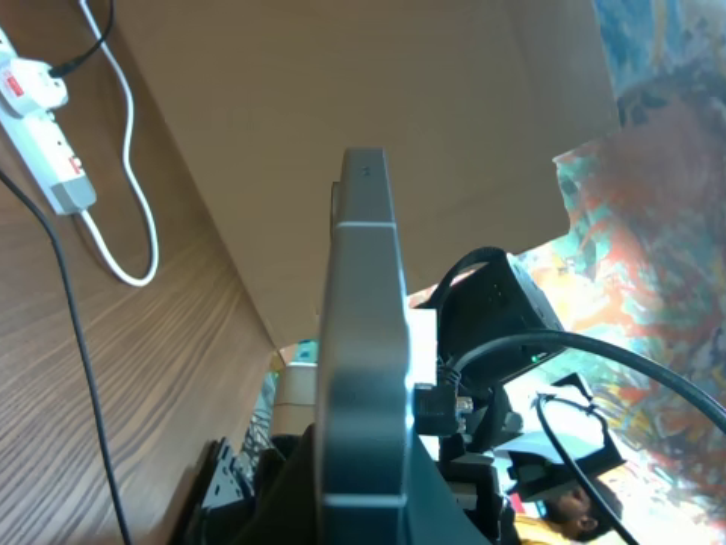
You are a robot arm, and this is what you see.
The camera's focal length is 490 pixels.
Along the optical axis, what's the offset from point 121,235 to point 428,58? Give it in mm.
244 mm
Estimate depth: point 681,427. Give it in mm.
2773 mm
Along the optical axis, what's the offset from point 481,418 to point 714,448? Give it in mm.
2512 mm
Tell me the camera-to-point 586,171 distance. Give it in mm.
2342 mm
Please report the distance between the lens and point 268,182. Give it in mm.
929 mm
